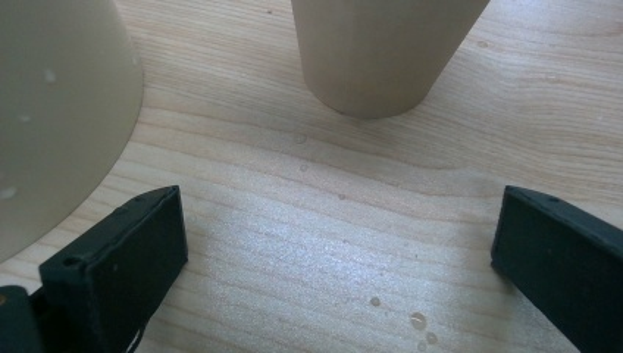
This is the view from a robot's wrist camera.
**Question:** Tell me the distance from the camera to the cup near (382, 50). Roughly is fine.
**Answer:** The camera is 0.09 m from the cup near (382, 50).

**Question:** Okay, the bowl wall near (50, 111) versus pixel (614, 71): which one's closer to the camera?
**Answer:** The bowl wall near (50, 111).

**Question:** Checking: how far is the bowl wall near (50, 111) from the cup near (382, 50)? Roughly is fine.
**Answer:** Looks like 0.09 m.

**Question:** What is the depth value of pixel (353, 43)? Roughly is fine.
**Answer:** Around 0.09 m.

